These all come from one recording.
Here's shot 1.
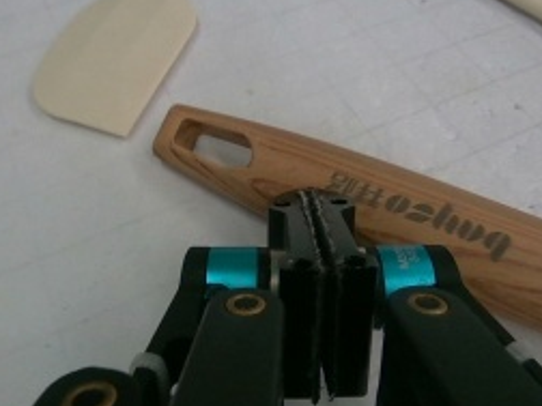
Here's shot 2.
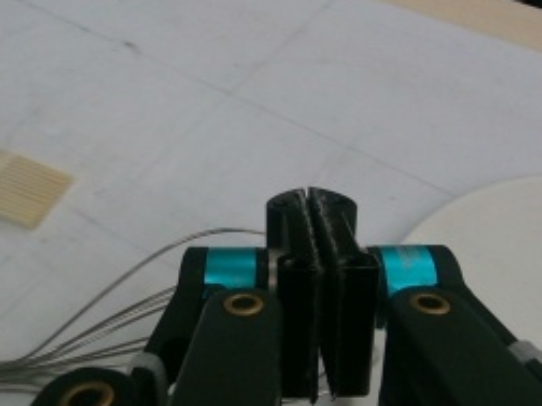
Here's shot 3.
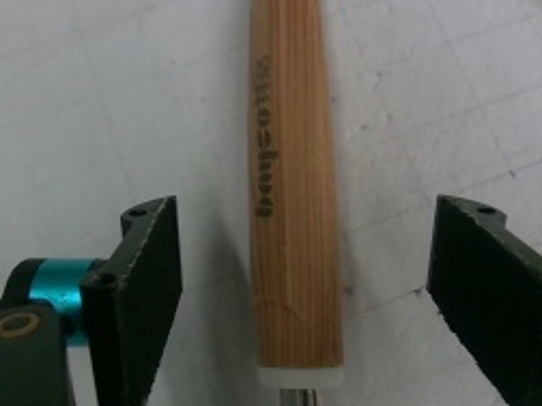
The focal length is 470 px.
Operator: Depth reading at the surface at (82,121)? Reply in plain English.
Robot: I'd estimate 12.6 cm.
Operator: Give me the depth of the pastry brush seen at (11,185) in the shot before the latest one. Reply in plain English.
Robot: 20.2 cm from the camera.
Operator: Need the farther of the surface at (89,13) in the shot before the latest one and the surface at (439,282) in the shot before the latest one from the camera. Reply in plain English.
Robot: The surface at (89,13) in the shot before the latest one lies farther out.
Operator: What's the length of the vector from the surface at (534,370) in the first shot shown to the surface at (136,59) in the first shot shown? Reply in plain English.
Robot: Around 13.7 cm.
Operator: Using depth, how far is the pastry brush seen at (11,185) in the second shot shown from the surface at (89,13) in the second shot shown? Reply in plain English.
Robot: Just about 14.8 cm.
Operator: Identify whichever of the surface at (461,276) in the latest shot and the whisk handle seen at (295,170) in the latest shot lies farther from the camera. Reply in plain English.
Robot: The whisk handle seen at (295,170) in the latest shot lies farther out.
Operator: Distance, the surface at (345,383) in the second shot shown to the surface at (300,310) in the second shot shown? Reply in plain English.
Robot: Roughly 1.6 cm in a straight line.
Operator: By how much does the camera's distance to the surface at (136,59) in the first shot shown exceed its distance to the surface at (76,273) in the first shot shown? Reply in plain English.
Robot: The surface at (136,59) in the first shot shown is farther by 4.0 cm.
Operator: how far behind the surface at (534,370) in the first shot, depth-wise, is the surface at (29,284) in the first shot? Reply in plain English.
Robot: 4.5 cm, approximately.
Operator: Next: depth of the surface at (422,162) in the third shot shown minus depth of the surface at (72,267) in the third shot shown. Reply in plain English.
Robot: About 4.8 cm further away.
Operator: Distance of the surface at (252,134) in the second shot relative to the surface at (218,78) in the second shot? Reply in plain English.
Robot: approx 4.8 cm
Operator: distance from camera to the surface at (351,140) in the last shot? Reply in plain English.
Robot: I'd say 12.6 cm.
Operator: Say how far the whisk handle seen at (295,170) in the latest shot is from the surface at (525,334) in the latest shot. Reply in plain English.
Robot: My estimate is 5.5 cm.
